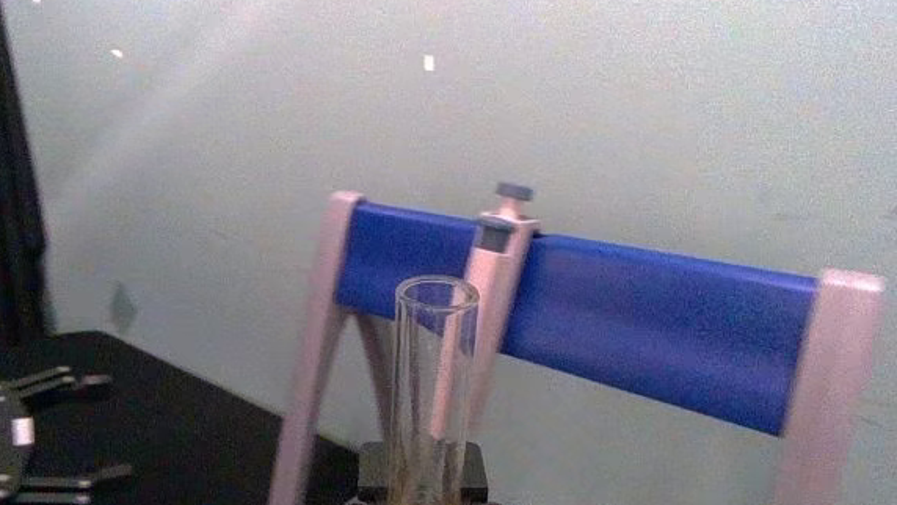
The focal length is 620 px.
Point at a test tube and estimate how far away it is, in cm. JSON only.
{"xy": [443, 425], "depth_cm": 12.8}
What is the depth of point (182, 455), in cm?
57.9
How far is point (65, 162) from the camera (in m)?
0.841
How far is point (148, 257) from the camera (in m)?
0.766
